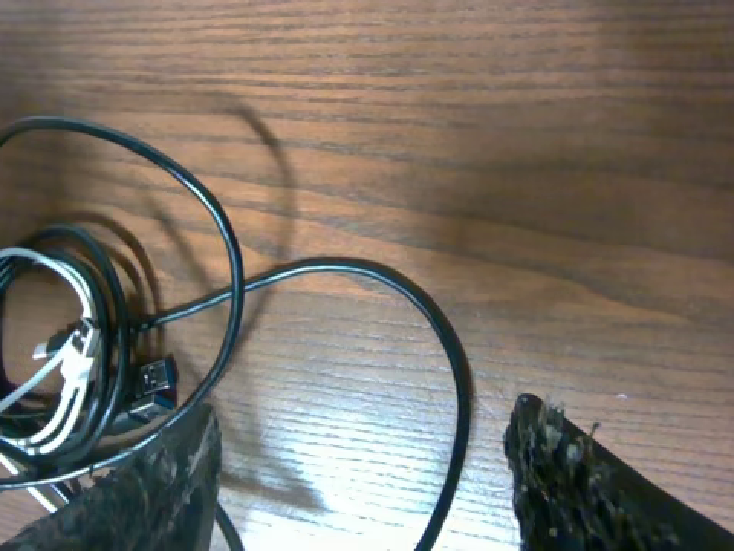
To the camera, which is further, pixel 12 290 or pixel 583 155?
pixel 12 290

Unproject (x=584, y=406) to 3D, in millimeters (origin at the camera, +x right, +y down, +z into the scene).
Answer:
(76, 45, 174)

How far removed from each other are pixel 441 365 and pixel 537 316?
0.039 meters

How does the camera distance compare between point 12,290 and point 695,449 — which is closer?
point 695,449

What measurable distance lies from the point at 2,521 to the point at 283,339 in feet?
0.531

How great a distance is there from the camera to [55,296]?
8.94 inches

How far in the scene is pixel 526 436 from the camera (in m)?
0.091

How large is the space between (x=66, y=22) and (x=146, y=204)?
10.9 centimetres

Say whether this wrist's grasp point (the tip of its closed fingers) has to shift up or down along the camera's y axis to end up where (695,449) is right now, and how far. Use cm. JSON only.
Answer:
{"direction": "down", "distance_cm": 2.3}

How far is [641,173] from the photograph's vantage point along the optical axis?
17.7 centimetres

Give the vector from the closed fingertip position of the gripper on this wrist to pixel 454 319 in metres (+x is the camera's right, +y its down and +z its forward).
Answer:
(0.036, -0.018, 0.091)

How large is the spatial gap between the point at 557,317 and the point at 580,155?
60 millimetres

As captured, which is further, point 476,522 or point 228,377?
point 228,377

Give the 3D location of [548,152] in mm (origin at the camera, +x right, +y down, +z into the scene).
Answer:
(67, -46, 185)

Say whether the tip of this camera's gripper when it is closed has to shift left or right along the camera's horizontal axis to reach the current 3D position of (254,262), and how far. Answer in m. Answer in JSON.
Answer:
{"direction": "left", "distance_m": 0.044}

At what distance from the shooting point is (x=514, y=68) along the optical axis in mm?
190

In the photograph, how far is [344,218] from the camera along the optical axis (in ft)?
0.654

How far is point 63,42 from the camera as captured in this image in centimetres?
24.0

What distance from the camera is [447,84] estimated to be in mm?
195

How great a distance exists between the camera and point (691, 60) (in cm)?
17.7

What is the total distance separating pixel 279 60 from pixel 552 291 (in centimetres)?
14.7

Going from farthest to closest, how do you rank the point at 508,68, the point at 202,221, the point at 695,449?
the point at 202,221
the point at 508,68
the point at 695,449

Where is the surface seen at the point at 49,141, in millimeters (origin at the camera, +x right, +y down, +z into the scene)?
(-155, -65, 236)

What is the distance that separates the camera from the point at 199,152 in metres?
0.217

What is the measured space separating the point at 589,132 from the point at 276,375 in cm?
15.1

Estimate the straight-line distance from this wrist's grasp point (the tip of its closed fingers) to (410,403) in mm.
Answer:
95

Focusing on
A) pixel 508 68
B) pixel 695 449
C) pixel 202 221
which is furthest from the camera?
pixel 202 221
